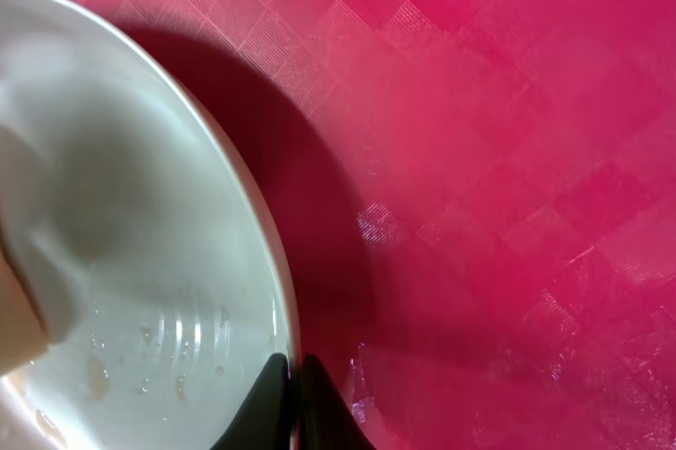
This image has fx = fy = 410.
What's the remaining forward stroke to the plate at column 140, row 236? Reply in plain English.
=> That'd be 1.5 inches.
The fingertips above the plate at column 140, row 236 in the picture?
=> No.
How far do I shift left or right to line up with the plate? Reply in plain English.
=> Probably 1.8 inches left.
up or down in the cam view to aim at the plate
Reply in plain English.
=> Should be up.
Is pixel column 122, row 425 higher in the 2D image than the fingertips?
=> No.
